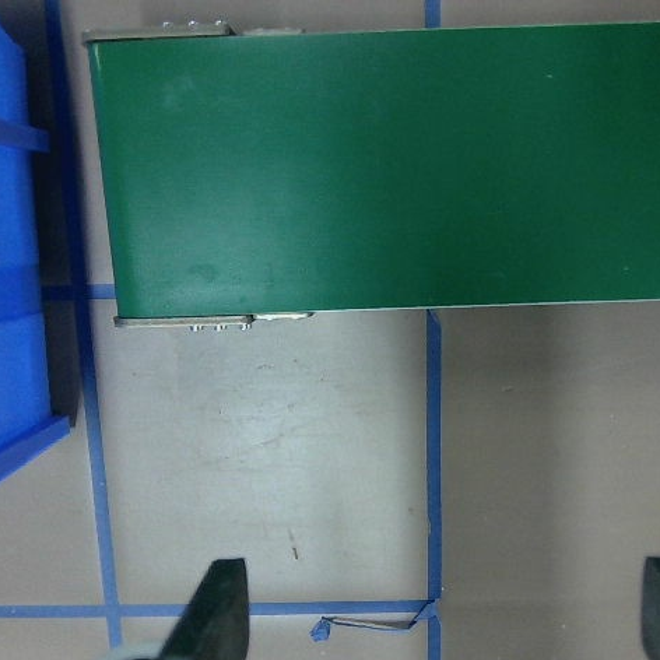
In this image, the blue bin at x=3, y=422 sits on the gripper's left.
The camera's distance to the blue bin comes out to 0.391 metres.
